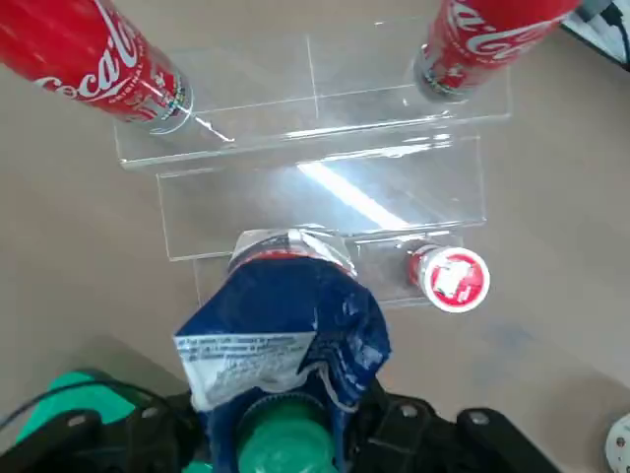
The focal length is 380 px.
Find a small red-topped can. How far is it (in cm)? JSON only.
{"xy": [451, 275], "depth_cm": 31.9}
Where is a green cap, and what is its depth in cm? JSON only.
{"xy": [285, 439], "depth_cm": 9.5}
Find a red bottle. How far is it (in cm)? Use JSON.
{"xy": [477, 36], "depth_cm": 17.5}
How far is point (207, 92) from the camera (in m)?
0.274
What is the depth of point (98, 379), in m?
0.440
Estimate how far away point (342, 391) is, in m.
0.102
